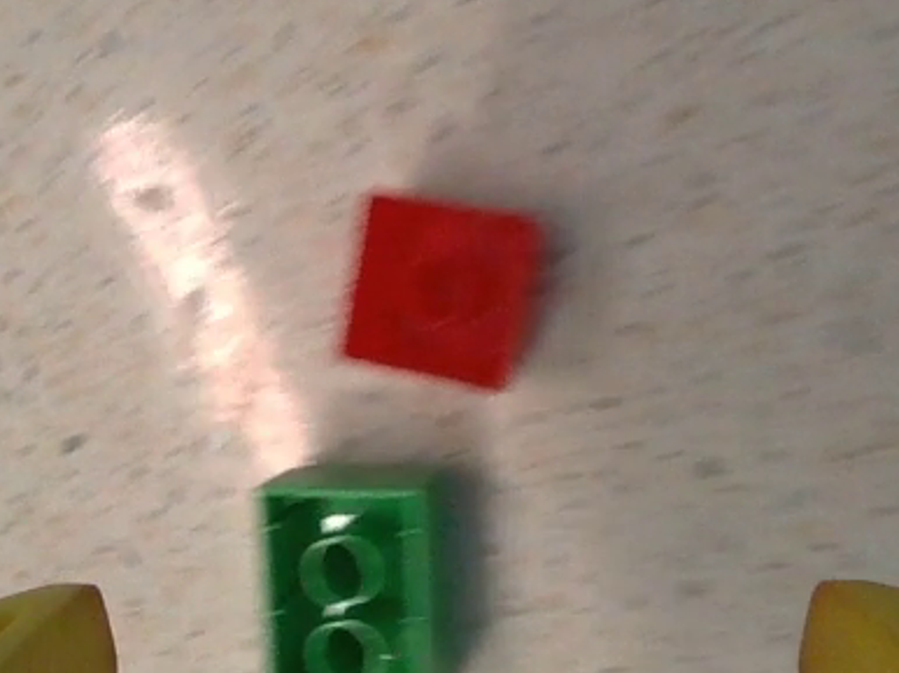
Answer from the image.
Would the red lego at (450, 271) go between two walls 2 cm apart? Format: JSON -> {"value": false}
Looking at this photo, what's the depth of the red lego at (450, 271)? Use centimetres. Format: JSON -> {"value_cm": 16.3}
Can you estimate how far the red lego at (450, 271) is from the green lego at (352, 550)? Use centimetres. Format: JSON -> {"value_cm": 5.7}
